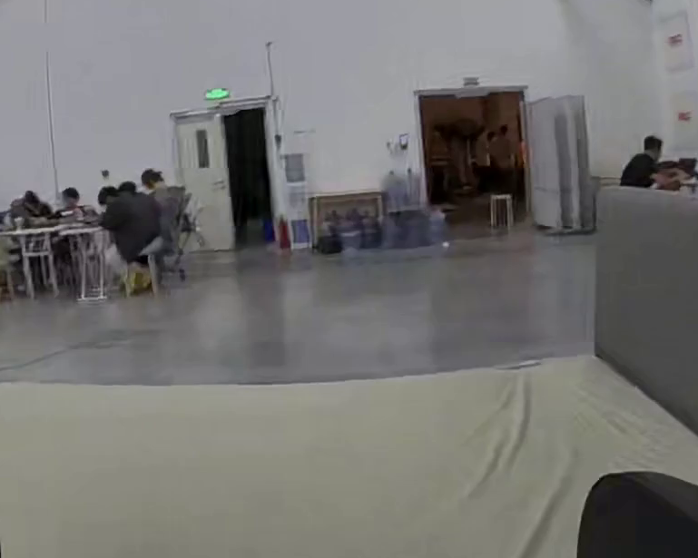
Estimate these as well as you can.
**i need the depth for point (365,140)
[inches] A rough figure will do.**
268 inches.

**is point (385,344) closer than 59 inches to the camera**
No.

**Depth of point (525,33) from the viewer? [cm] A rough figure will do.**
657 centimetres.

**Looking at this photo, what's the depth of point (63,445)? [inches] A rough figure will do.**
44 inches.

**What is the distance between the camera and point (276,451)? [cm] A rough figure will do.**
112 centimetres.

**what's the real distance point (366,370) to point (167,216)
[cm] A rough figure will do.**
326 centimetres.

